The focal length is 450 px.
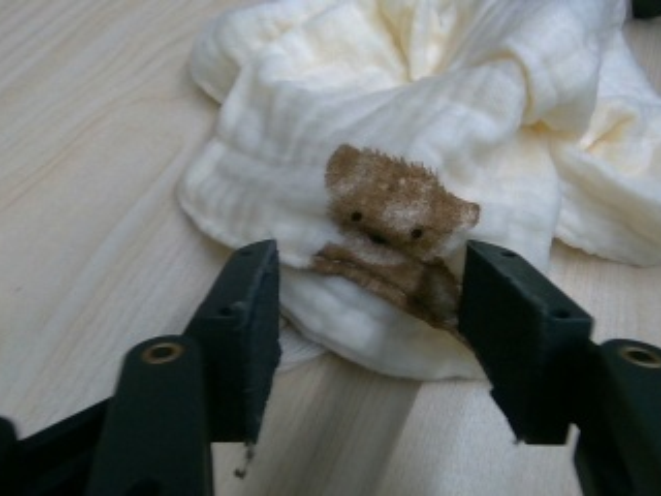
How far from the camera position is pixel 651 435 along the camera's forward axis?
0.165 ft

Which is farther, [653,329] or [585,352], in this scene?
[653,329]

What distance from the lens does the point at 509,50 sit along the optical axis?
0.335ft

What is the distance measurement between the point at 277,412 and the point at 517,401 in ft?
0.20

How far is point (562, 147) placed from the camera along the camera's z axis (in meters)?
0.12

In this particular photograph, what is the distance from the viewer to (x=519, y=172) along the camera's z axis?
111 mm

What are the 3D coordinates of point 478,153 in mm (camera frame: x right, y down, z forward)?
(36, -23, 109)

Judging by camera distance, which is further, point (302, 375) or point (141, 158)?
point (141, 158)

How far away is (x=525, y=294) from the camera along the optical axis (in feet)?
0.24

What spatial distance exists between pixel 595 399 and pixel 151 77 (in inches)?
6.12

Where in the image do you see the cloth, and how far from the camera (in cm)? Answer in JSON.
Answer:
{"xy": [471, 114], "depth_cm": 11.1}

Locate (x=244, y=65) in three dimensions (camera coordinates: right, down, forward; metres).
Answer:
(-0.024, -0.051, 0.126)

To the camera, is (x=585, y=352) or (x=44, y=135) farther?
(x=44, y=135)

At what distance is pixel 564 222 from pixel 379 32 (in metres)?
0.08

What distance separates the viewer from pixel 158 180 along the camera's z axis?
13.6 centimetres

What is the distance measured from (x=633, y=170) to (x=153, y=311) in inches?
5.42

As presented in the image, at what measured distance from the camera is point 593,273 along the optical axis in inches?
5.55

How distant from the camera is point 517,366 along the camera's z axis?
7.6 centimetres

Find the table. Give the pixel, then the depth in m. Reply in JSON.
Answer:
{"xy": [27, 187], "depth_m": 0.130}
